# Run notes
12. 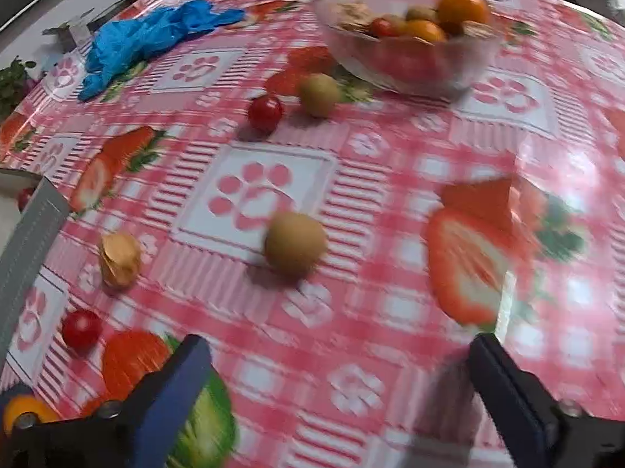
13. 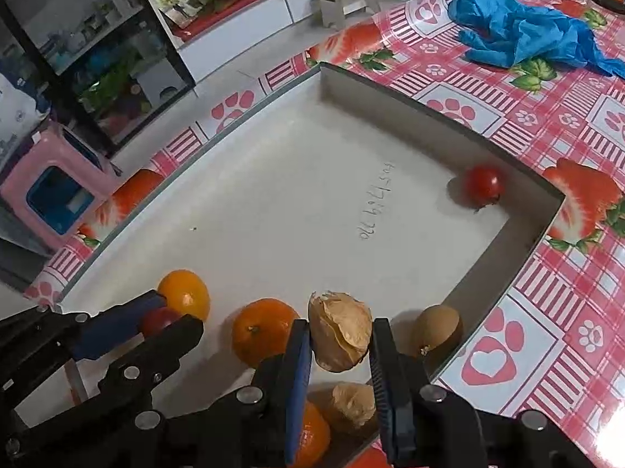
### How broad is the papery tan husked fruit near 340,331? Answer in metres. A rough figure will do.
Around 0.02 m.

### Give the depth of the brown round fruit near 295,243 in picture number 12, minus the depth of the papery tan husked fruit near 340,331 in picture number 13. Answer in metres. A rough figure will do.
0.02 m.

